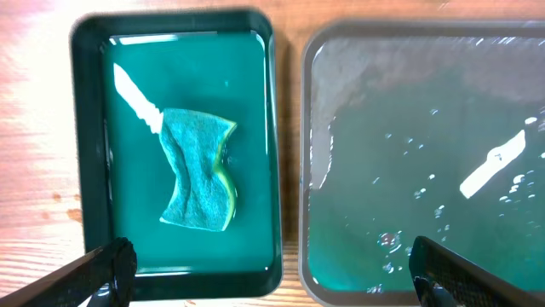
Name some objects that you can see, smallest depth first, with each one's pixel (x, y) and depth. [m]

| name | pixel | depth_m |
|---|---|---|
| teal cloth | [192, 142] | 0.260 |
| green tray | [221, 63] | 0.285 |
| white plastic knife | [144, 109] | 0.288 |
| gray tray | [393, 114] | 0.292 |

